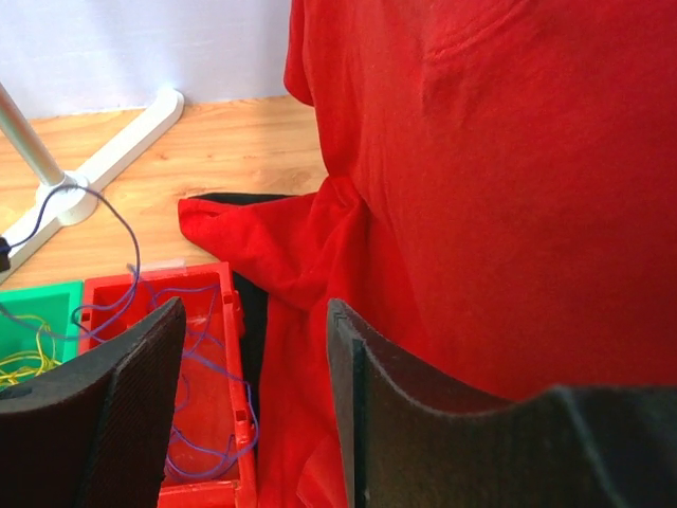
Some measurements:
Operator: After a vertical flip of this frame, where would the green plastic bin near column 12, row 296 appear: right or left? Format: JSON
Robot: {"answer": "left"}
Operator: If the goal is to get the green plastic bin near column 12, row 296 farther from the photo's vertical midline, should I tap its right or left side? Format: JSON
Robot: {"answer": "right"}
